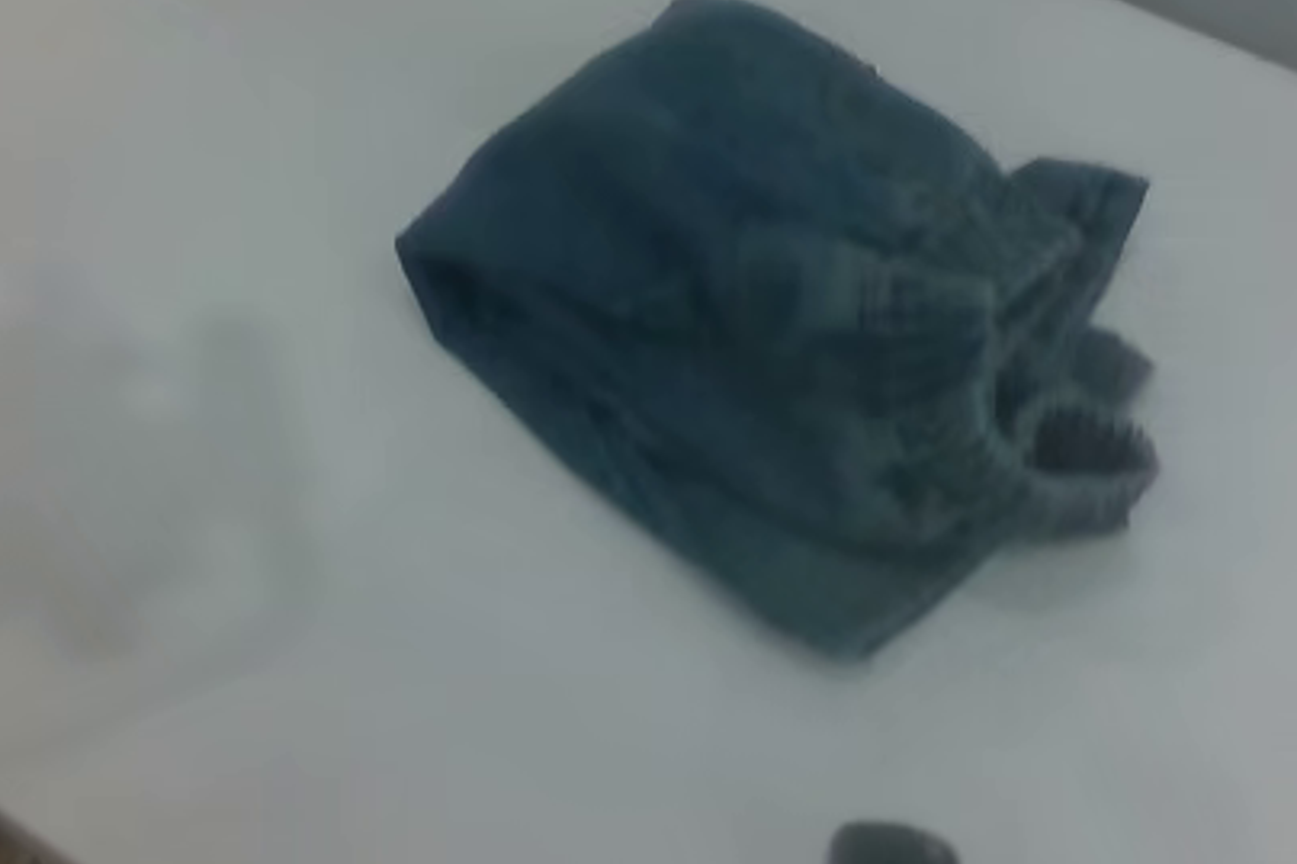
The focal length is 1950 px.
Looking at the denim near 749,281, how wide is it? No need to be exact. approximately 27 cm
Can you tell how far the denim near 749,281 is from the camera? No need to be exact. approximately 67 cm
